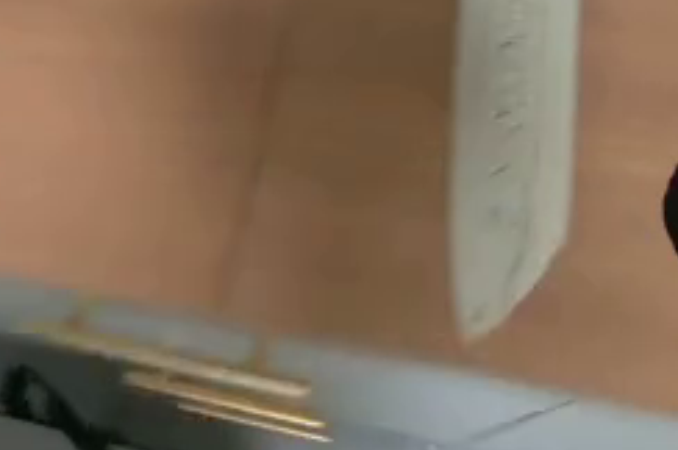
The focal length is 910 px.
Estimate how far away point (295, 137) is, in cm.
35.6
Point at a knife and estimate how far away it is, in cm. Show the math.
Location: (526, 126)
Opposite edges: (456, 16), (578, 29)
Span in the image = sqrt((578 - 456)^2 + (29 - 16)^2) = 123 px
Actual span ≈ 4.7 cm
Distance = focal length * actual span / span in the image = 910 * 4.7 / 123 = 34.8 cm
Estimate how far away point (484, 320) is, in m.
0.332
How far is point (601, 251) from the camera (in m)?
0.334
